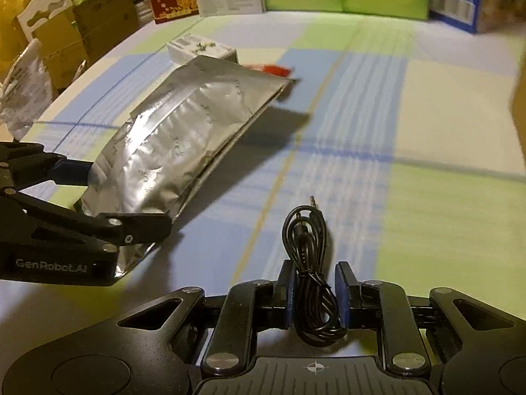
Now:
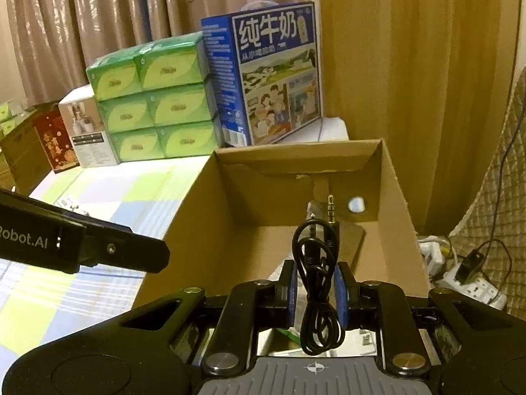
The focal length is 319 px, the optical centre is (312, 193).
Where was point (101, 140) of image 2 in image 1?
out of view
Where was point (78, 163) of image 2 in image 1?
[196, 11]
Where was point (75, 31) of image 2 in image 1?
out of view
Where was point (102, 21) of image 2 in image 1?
out of view
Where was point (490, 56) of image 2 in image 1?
out of view
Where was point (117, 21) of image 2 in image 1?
out of view
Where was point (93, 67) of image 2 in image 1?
out of view
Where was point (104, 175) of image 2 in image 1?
[244, 21]
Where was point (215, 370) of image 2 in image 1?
on the gripper
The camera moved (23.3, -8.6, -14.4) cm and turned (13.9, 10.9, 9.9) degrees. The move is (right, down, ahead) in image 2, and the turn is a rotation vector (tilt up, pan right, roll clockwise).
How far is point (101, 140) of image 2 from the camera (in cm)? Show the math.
Match in image 1: out of view, so can't triangulate
Depth ≈ 57.8 cm
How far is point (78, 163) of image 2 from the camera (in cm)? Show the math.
Match in image 1: (196, 11)
Lens distortion: too large to triangulate
Depth ≈ 62.4 cm
